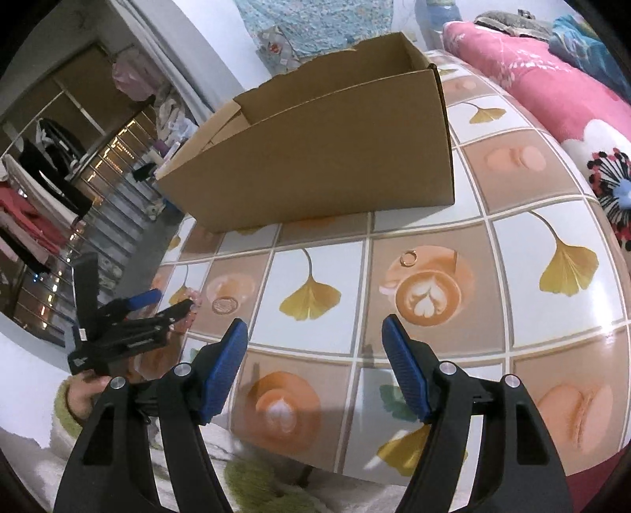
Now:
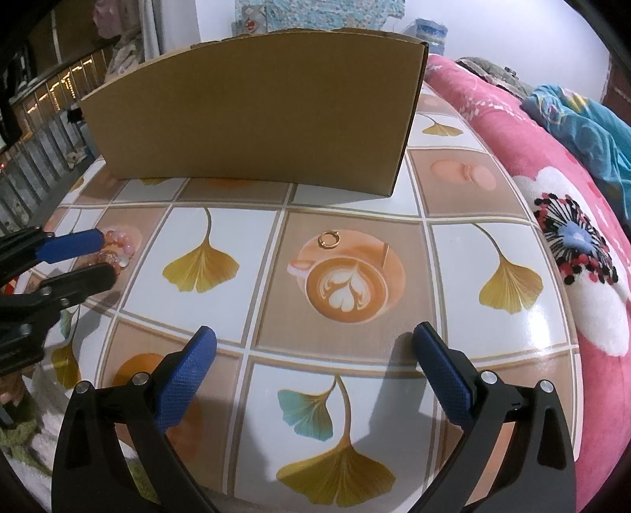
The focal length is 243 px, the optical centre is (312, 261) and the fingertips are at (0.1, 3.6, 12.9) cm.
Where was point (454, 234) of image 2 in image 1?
[514, 226]
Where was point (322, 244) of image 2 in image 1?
[404, 264]
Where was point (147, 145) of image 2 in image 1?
[234, 205]
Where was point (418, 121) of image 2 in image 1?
[463, 111]
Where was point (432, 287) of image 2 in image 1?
[497, 282]
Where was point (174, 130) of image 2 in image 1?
[255, 191]
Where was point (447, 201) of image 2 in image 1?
[503, 193]
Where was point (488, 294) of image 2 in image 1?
[547, 280]
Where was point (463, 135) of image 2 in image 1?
[506, 114]
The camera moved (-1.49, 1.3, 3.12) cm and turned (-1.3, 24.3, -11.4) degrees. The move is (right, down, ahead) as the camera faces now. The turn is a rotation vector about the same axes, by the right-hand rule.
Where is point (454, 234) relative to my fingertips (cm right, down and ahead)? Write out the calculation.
Match in image 1: (514, 226)
Lens distortion: too large to triangulate
Estimated depth ~ 13.9 cm
Right of the camera ~ 9.3 cm
Down from the camera ~ -1.7 cm
From the fingertips = (right, down, depth) - fingertips = (9.3, -1.7, 13.9) - (0.1, 3.6, 12.9) = (9.2, -5.3, 1.0) cm
Is that point where the fingertips would close? no
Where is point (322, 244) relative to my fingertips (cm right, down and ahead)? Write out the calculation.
Match in image 1: (404, 264)
Lens distortion: too large to triangulate
Estimated depth ~ 14.6 cm
Right of the camera = (x - centre x) * depth / focal length = (322 - 312) * 14.6 / 243 = 0.6 cm
Down from the camera = (y - centre y) * depth / focal length = (244 - 261) * 14.6 / 243 = -1.0 cm
From the fingertips = (right, down, depth) - fingertips = (0.6, -1.0, 14.6) - (0.1, 3.6, 12.9) = (0.5, -4.6, 1.7) cm
Is that point where the fingertips would close? no
